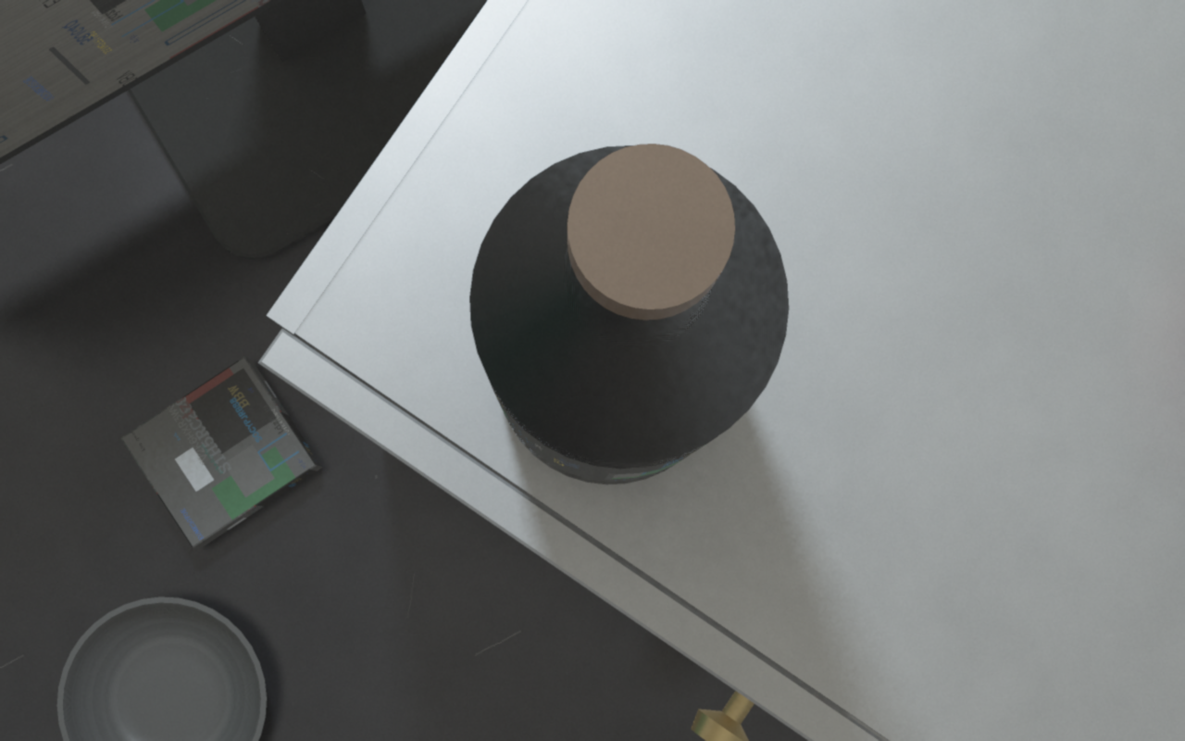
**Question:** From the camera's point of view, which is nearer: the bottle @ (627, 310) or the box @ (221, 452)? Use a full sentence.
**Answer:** For the bottle @ (627, 310) versus the box @ (221, 452), closer to the camera is the bottle.

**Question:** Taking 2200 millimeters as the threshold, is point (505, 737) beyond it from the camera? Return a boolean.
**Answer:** False

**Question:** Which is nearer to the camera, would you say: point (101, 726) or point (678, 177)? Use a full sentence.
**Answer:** From the camera's viewpoint, the closer of point (101, 726) and point (678, 177) is point (678, 177).

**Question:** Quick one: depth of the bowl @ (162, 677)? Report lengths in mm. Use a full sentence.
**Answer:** The distance from the camera to the bowl @ (162, 677) is 1079 millimeters.

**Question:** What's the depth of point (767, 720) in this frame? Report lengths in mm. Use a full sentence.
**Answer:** The depth of point (767, 720) is 1086 millimeters.

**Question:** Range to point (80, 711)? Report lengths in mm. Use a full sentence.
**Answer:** The picture puts point (80, 711) at a depth of 1062 millimeters.

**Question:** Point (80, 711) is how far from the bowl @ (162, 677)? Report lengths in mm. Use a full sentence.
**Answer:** distance from the bowl @ (162, 677) to point (80, 711) is roughly 47 millimeters

